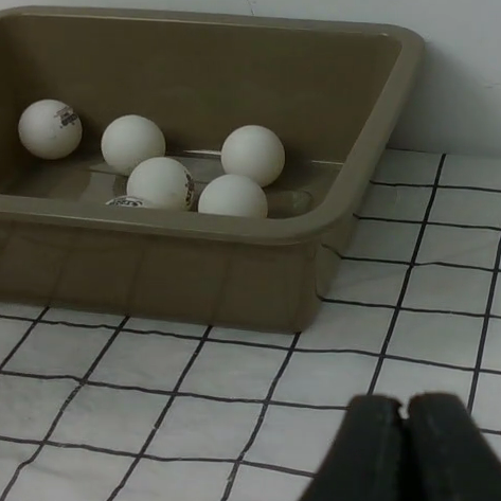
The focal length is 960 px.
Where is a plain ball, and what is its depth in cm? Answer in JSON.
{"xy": [251, 150], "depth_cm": 59.3}
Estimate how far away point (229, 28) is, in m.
0.603
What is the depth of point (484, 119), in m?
0.625
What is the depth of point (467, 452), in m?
0.098
